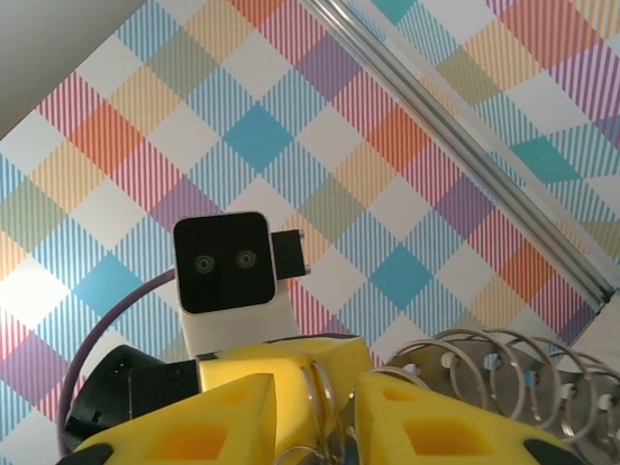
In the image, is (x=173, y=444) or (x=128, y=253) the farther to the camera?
(x=128, y=253)

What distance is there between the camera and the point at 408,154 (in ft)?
2.576

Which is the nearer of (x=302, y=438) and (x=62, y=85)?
(x=302, y=438)

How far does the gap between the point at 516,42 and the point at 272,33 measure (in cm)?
39.5

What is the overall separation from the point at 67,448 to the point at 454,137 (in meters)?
0.720

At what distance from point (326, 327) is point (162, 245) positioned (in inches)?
12.21

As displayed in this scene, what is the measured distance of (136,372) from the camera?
0.167 m

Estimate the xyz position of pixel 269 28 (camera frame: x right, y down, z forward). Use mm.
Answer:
(-70, -346, 742)

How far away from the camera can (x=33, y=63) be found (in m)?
2.198

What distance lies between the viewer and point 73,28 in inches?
87.81

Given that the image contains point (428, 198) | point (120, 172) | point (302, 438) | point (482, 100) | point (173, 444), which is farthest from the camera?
point (428, 198)

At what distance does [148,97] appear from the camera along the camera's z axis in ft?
2.354

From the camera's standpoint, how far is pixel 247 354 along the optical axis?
0.129 metres

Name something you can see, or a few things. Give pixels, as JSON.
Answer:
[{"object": "hoop wire", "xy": [319, 379]}]

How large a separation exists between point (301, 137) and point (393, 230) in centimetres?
23.0

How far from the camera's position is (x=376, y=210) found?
2.554 ft

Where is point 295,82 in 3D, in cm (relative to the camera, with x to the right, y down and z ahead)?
(-2.4, -25.7, 75.3)

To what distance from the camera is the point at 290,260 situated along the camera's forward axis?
20.8 cm
